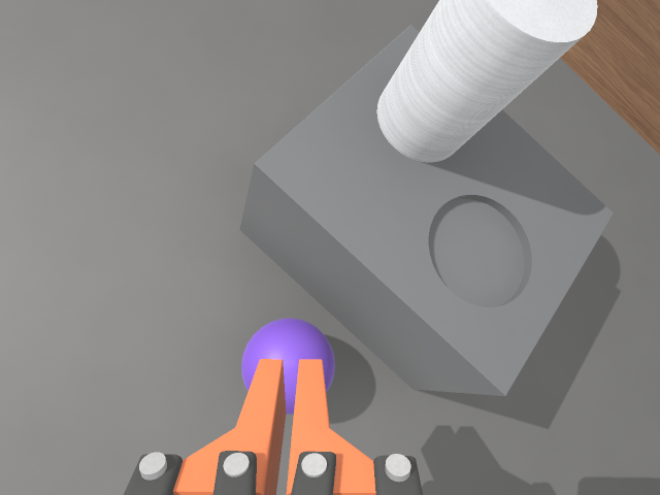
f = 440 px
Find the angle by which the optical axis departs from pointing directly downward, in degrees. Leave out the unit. 22
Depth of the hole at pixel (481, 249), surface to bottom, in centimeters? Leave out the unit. 0.4
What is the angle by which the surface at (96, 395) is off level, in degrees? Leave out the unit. 0
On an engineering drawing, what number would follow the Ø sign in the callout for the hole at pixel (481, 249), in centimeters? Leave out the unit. 4.4
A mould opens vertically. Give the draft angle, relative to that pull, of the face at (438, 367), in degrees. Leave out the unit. 0
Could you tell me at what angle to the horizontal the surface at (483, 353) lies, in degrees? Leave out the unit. 0
